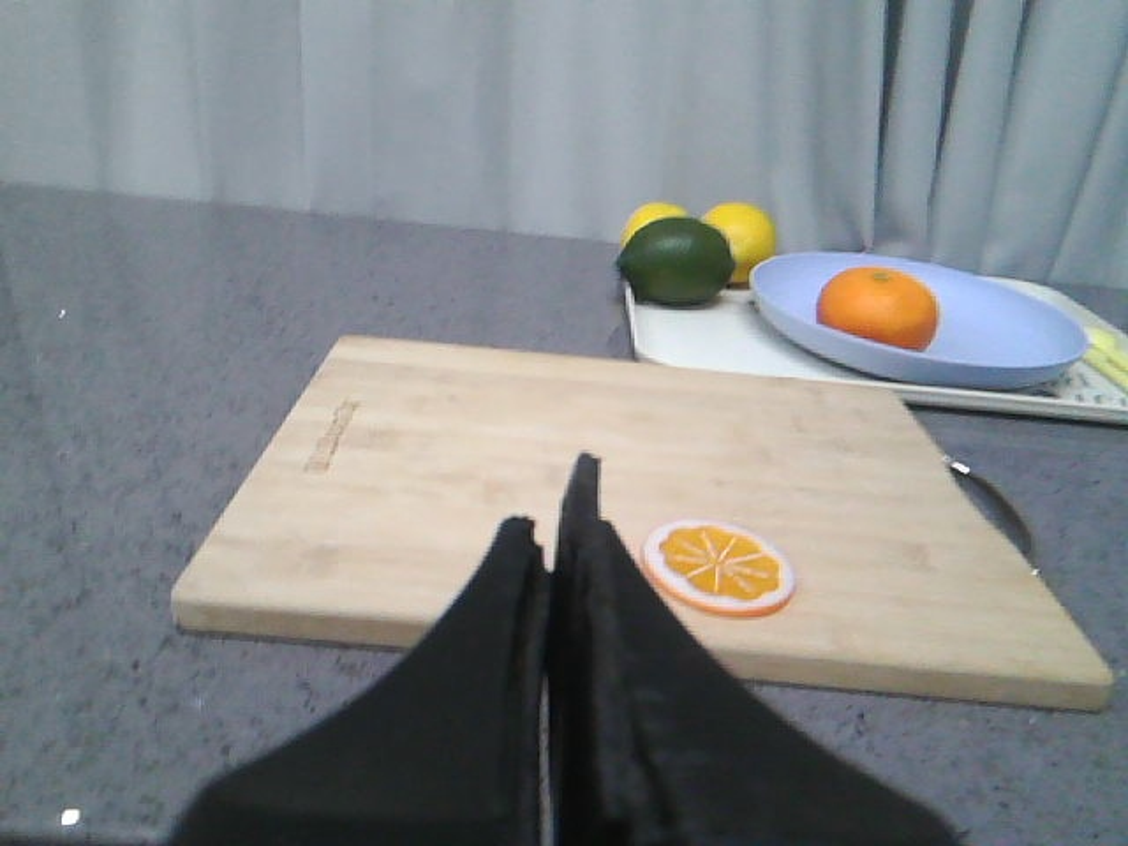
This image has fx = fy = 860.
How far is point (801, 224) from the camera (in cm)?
81.7
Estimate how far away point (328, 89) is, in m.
0.75
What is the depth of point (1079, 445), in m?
0.51
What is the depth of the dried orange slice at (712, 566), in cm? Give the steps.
Physical span ≈ 5.8 cm
Edges: (643, 555), (795, 580)
Apparent span = √((795 - 643)² + (580 - 555)²) = 154 px
Distance = focal length · physical span / apparent span = 860 · 5.8 / 154 = 32.4 cm
